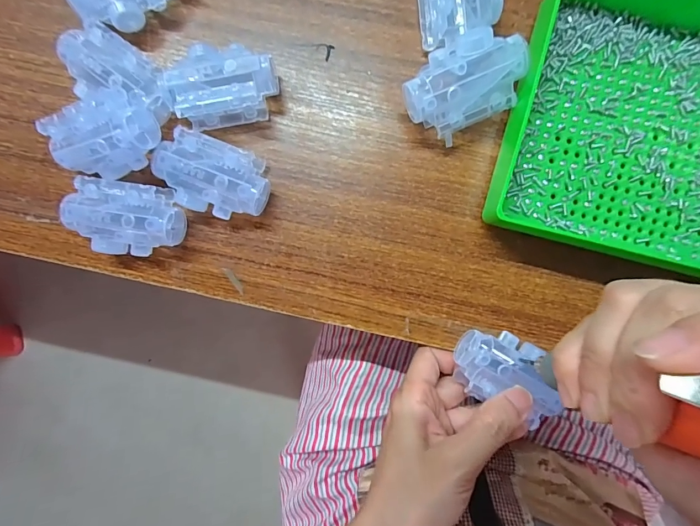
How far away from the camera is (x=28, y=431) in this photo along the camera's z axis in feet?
3.358

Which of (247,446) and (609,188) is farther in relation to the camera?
(247,446)

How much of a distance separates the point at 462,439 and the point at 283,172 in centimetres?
19.8

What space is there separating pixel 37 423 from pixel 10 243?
3.690 feet

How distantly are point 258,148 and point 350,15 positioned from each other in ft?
0.346

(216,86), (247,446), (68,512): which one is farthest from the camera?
(68,512)

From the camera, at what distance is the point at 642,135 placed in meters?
0.231

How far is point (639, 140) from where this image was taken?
0.231 m

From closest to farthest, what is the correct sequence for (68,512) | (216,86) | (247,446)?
(216,86) → (247,446) → (68,512)

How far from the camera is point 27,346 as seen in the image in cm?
93.3

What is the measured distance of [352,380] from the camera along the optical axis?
340 millimetres

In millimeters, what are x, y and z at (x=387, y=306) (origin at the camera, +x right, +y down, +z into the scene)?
(25, 29, 251)

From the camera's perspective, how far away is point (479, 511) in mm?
279

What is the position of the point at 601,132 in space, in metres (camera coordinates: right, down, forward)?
(0.155, -0.080, 0.232)

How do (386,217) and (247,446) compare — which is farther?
(247,446)

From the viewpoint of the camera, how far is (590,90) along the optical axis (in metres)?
0.233

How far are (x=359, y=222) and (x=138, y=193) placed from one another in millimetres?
136

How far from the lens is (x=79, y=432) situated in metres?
1.043

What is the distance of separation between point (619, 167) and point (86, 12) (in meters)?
0.344

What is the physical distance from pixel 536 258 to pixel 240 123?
0.707 feet

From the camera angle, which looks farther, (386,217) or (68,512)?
(68,512)

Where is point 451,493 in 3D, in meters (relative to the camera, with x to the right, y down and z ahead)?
(0.054, 0.124, 0.199)

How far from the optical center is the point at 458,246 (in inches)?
9.83
